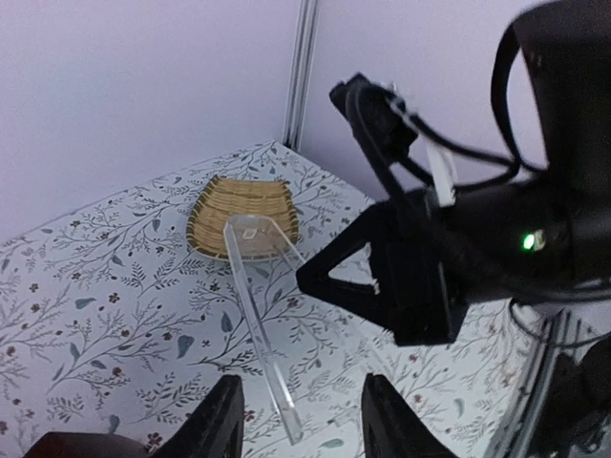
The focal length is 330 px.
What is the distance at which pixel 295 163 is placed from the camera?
708mm

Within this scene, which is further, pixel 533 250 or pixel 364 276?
pixel 364 276

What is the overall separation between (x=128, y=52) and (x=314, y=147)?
1.589ft

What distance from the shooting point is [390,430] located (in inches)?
2.47

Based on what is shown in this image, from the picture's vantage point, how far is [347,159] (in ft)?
2.401

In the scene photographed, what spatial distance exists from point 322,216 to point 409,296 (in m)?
0.455

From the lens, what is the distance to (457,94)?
0.490 metres

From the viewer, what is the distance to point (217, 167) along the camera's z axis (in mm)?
655

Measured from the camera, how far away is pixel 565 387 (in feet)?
1.087

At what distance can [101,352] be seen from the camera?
0.321m

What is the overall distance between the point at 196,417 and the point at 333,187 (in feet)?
1.998

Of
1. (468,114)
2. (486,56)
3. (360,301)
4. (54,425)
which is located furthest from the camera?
(468,114)

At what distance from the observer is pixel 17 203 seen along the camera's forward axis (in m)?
0.400

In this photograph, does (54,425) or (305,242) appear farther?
(305,242)

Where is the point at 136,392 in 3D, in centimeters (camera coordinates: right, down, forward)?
(-18.2, 18.5, 29.5)

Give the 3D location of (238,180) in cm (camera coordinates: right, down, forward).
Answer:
(-11.6, -8.0, 58.2)

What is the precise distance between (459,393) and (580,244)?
331 millimetres
